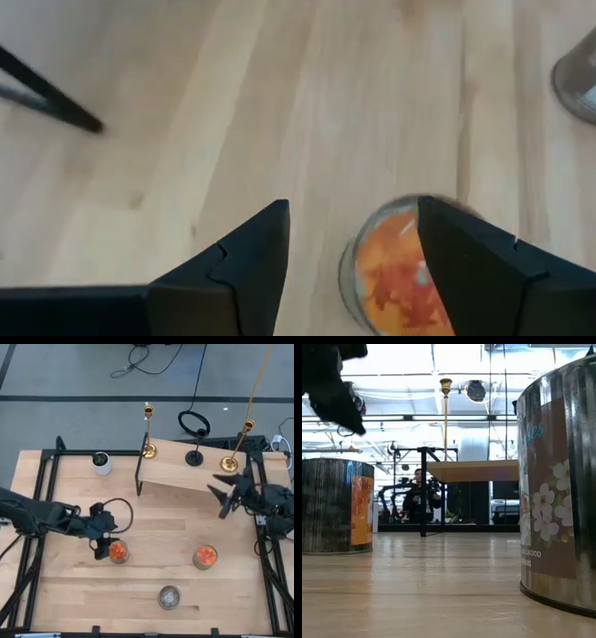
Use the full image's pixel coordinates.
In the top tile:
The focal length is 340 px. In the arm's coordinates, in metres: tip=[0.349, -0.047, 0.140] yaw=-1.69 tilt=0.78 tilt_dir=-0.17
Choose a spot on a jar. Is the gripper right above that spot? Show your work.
Jar: at (391, 272)
Spot straight below the gripper: (324, 262)
Offset right in the picture ≈ 0.030 m
Offset up in the picture ≈ -0.013 m
Picture right, in the arm's axes = (cos(yaw), sin(yaw)) = (cos(-1.69), sin(-1.69)) = (-0.119, -0.993)
Picture up, in the arm's axes = (-sin(yaw), cos(yaw)) = (0.993, -0.119)
Move = offset right · picture right + offset up · picture up = 0.030 · (-0.119, -0.993) + (-0.013) · (0.993, -0.119) = (-0.016, -0.028) m
New position = tip + move = (0.349, -0.047) + (-0.016, -0.028) = (0.333, -0.075) m
Distance to move = √((-0.016)² + (-0.028)²) = 0.032 m
Lined up (within 0.02 m)? 0.032 ≥ 0.02, so no
